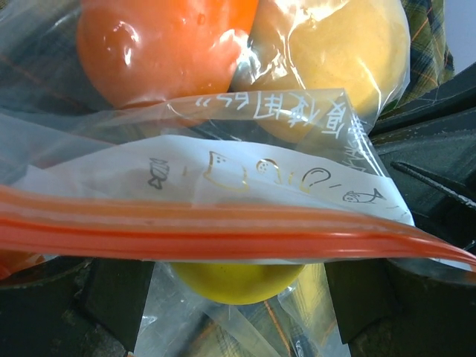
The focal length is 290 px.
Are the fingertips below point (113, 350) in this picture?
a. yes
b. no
b

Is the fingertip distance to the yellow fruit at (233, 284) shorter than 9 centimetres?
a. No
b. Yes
b

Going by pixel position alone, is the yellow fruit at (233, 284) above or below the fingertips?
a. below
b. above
a

